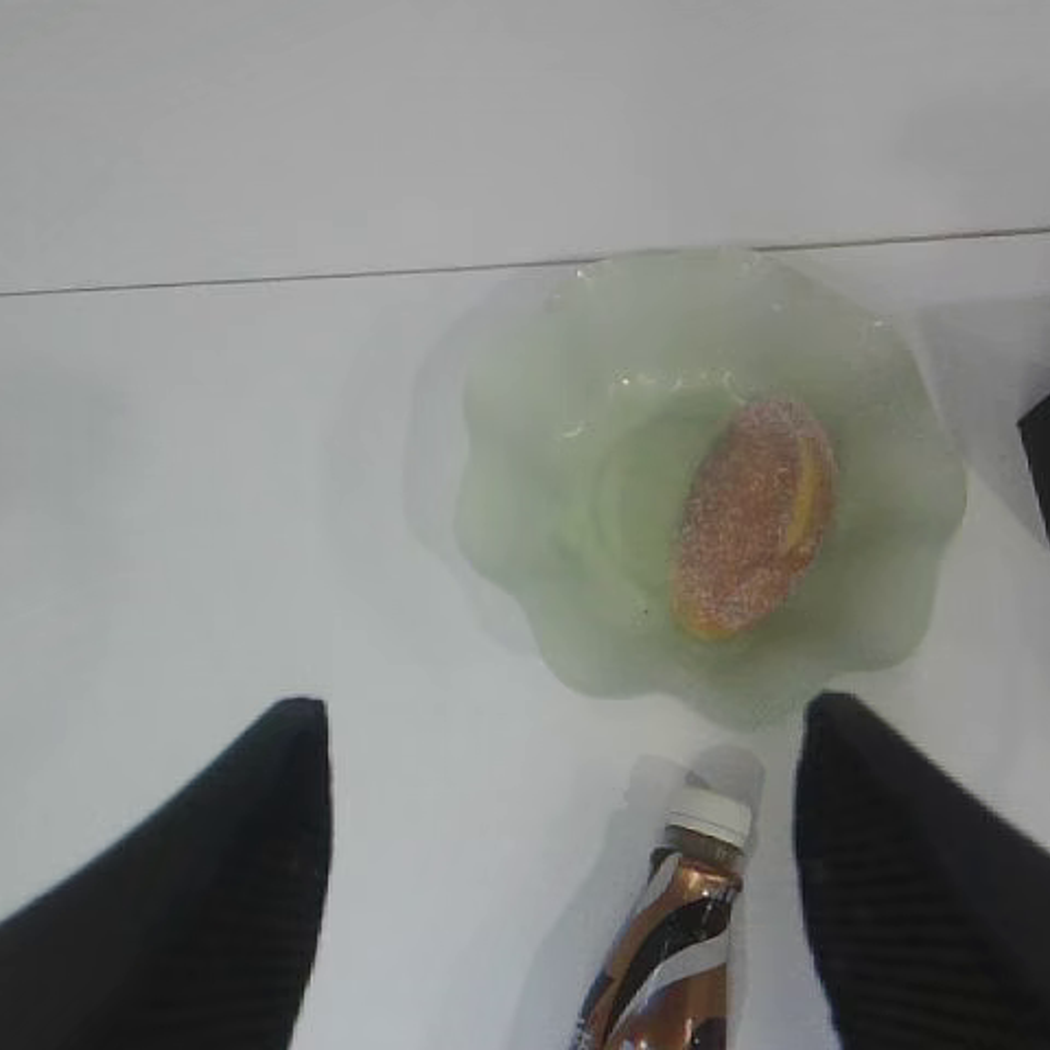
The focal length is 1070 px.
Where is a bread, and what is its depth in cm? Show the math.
Pixel: (751, 519)
Edge pixels: (705, 641), (800, 403)
Span in the image = sqrt((800 - 705)^2 + (641 - 403)^2) = 256 px
Actual span ≈ 11.4 cm
Depth = focal length * actual span / span in the image = 1070 * 11.4 / 256 = 47.6 cm
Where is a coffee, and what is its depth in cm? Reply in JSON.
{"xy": [672, 952], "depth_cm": 40.8}
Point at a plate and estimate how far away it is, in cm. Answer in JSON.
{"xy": [523, 493], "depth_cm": 48.6}
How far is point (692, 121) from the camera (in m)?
0.585
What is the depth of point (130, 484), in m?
0.514
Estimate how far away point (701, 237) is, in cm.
56.3
